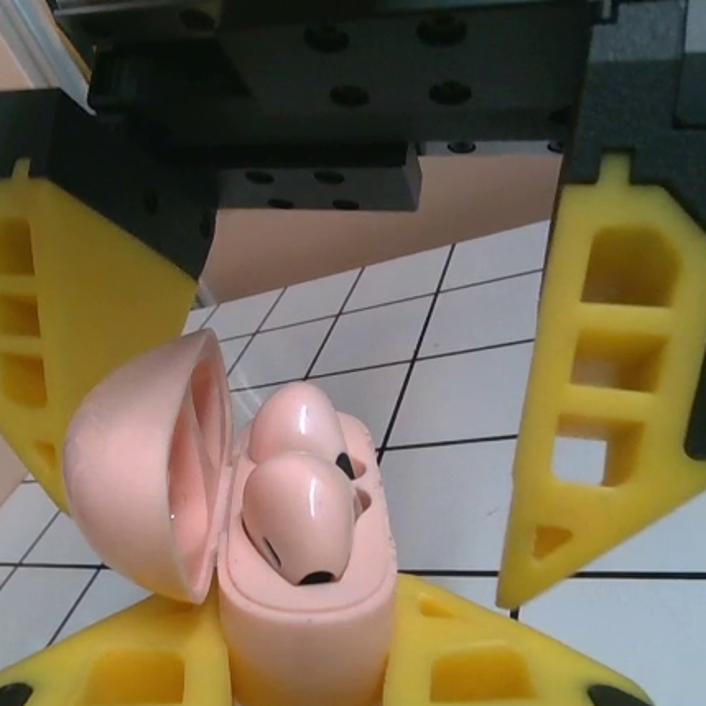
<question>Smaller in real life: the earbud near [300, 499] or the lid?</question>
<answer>the earbud</answer>
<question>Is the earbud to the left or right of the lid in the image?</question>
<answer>right</answer>
